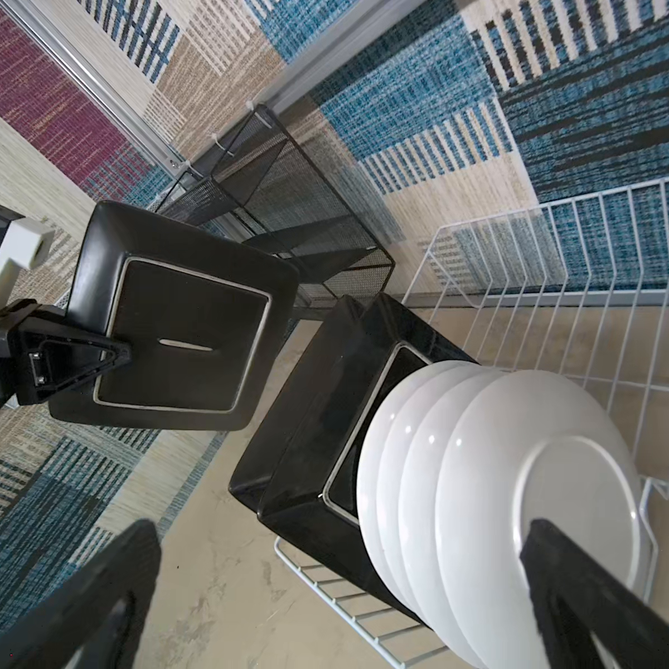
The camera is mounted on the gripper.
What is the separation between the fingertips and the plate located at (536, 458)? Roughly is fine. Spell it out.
Eight inches

